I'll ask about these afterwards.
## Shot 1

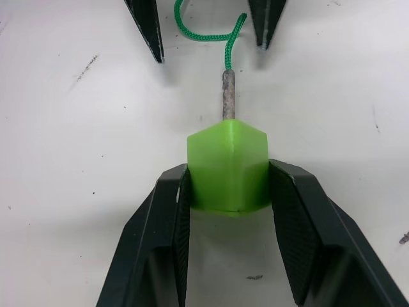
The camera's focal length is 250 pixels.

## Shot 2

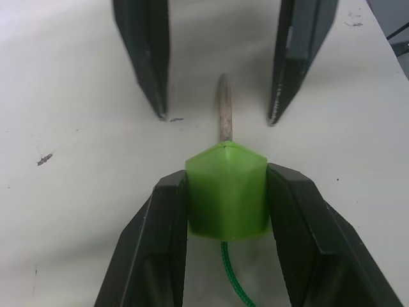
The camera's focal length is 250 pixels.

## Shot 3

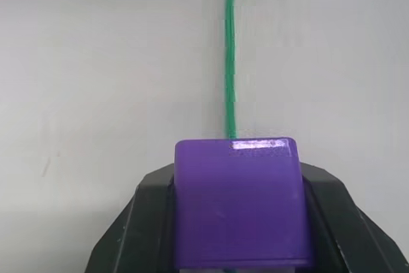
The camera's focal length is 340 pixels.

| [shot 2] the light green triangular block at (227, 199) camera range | 8 cm |
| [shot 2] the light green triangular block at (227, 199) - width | 3 cm |
